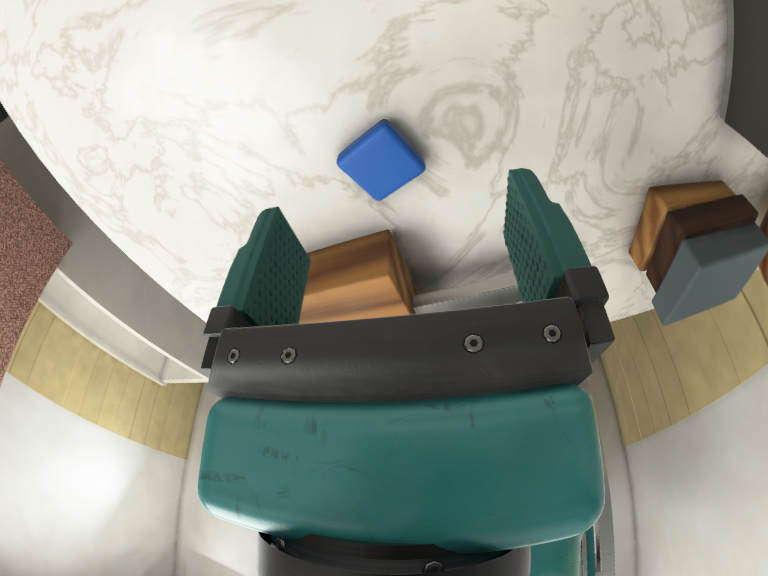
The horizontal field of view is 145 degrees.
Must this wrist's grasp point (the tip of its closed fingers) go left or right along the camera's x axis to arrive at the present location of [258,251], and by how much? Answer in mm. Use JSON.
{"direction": "left", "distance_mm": 52}

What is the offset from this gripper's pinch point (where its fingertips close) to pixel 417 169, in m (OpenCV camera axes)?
(0.019, -0.056, 0.082)

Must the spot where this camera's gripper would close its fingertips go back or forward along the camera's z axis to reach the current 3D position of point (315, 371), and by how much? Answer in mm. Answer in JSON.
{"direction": "back", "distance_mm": 61}

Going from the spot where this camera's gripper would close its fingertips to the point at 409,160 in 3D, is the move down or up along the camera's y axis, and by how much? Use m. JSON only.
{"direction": "up", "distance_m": 0.061}

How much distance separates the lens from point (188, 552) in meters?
1.484

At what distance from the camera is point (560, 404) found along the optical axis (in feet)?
0.162

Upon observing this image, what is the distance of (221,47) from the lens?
0.141m

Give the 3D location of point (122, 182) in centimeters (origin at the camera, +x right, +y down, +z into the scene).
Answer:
(-26.6, -10.7, 21.6)

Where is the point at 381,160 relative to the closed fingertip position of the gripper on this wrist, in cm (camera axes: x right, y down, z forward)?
(-0.7, -6.1, 7.6)

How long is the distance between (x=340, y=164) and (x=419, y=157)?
5.8cm

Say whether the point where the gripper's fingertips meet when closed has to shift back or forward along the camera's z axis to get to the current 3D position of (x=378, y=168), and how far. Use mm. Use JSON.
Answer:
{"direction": "forward", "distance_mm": 82}

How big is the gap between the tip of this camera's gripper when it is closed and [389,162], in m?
0.098

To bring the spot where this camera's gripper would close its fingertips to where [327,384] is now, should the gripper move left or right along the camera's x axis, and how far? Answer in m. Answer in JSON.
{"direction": "left", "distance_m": 0.018}

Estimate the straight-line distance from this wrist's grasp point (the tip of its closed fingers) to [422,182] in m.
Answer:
0.127

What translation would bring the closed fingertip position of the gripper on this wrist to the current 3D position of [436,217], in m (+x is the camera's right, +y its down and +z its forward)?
(0.042, -0.034, 0.139)

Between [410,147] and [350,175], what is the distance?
4.9 centimetres

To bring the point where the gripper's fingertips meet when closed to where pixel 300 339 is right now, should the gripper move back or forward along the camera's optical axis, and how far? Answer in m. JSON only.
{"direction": "back", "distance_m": 0.056}

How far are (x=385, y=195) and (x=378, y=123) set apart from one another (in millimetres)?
58

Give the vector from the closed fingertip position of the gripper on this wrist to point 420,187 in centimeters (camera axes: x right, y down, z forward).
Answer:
(2.5, -5.3, 11.4)

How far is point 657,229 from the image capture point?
216 mm
